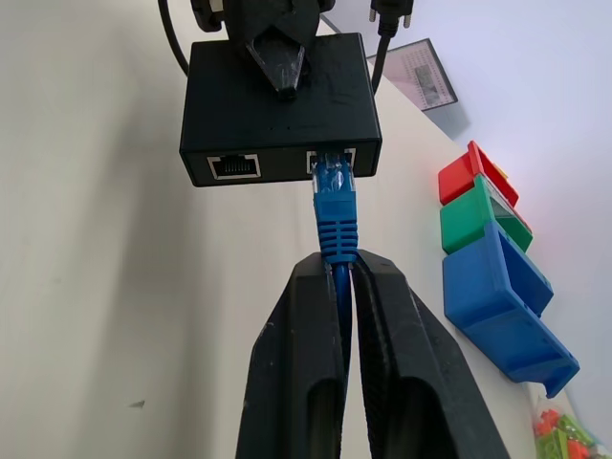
distance to point x=232, y=225 minus distance to point x=156, y=409: 9.1 centimetres
distance to point x=152, y=334 minus distance to point x=66, y=440: 4.4 centimetres
distant one of point x=98, y=210, point x=265, y=248: point x=265, y=248
